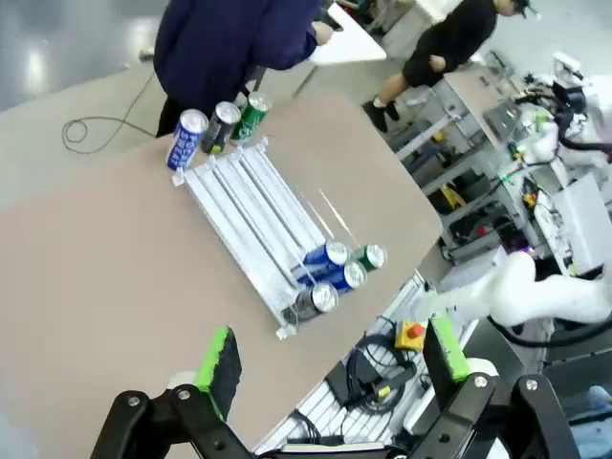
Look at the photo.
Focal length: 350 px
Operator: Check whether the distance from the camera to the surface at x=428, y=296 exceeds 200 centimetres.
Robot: no
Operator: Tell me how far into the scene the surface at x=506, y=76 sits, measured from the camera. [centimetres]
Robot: Maybe 304.2 centimetres.
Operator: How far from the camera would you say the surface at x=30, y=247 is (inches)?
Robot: Roughly 17.8 inches from the viewpoint.
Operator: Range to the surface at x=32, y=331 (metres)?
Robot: 0.409 metres.
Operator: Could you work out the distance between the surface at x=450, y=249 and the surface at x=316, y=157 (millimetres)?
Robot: Around 2016 millimetres.
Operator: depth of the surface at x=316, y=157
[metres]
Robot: Looks like 0.888 metres.
